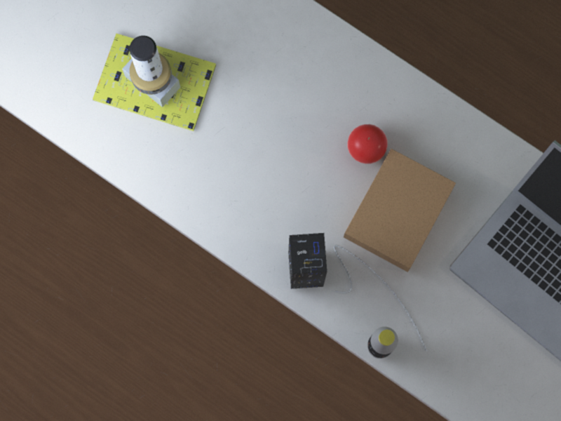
Input: In this picture, how far from the camera is the bottle at (382, 342) (meters)?
Output: About 2.39 metres.
Input: i need the depth for the book at (141, 103)
Use meters.
Output: About 2.64 metres.
Input: What's the depth to the spot at pixel (480, 268) (meters)?
Output: About 2.57 metres.
Input: Guess how far the spot at pixel (313, 258) is from the lens. Use meters.
Output: About 2.38 metres.
